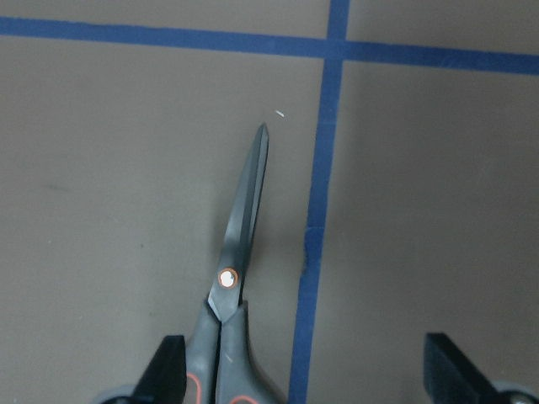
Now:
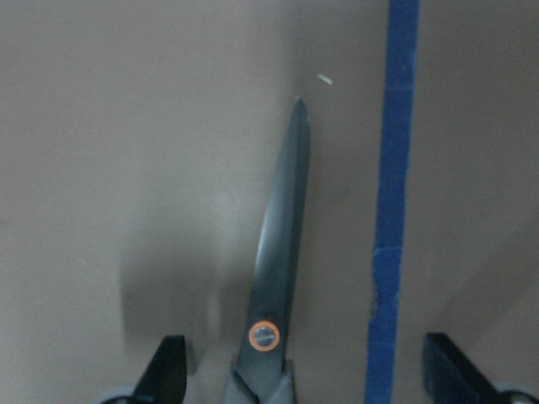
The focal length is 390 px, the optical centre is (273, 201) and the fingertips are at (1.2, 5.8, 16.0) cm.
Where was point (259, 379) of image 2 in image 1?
[222, 308]
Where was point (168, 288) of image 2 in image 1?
[169, 243]
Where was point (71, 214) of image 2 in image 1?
[111, 187]
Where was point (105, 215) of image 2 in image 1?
[133, 190]
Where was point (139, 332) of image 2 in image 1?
[147, 272]
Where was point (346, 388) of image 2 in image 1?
[282, 323]
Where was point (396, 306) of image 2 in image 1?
[318, 268]
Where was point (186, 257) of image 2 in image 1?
[183, 223]
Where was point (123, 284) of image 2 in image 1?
[140, 237]
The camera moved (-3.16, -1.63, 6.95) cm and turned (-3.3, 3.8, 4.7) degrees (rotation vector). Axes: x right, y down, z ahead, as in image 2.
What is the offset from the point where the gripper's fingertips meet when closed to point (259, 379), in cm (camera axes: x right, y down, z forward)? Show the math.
Same point in image 1: (222, 308)
Lens distortion: small
With the camera's turn undone = (222, 308) rotated by (3.3, -3.8, -4.7) degrees = (204, 290)
Parallax in y = 290 - 379 = -89 px
Pixels from centre = 290 - 201 = 89 px
Depth = (focal length * move down - pixels from centre * move ahead) / parallax = (390 * (-1.63) - 89 * 6.95) / (-89) = (-635.7 - 618.55) / (-89) = -1254.25 / (-89) = 14.1 cm
Right of the camera = (x - centre x) * depth / focal length = (259 - 273) * 14.1 / 390 = -0.5 cm
Down from the camera = (y - centre y) * depth / focal length = (379 - 201) * 14.1 / 390 = 6.4 cm
From the fingertips = (right, down, depth) - fingertips = (-0.5, 6.4, 14.1) - (1.2, 5.8, 16.0) = (-1.7, 0.6, -1.9) cm
Between the fingers? yes
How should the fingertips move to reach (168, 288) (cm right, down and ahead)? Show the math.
Same point in image 1: (169, 243)
Lens distortion: small
With the camera's turn undone = (169, 243) rotated by (3.3, -3.8, -4.7) degrees = (144, 231)
Parallax in y = 231 - 288 = -57 px
Pixels from centre = 231 - 201 = 30 px
Depth = (focal length * move down - pixels from centre * move ahead) / parallax = (390 * (-1.63) - 30 * 6.95) / (-57) = (-635.7 - 208.5) / (-57) = -844.2 / (-57) = 14.8 cm
Right of the camera = (x - centre x) * depth / focal length = (168 - 273) * 14.8 / 390 = -4.0 cm
Down from the camera = (y - centre y) * depth / focal length = (288 - 201) * 14.8 / 390 = 3.3 cm
From the fingertips = (right, down, depth) - fingertips = (-4.0, 3.3, 14.8) - (1.2, 5.8, 16.0) = (-5.2, -2.5, -1.2) cm
Between the fingers? no
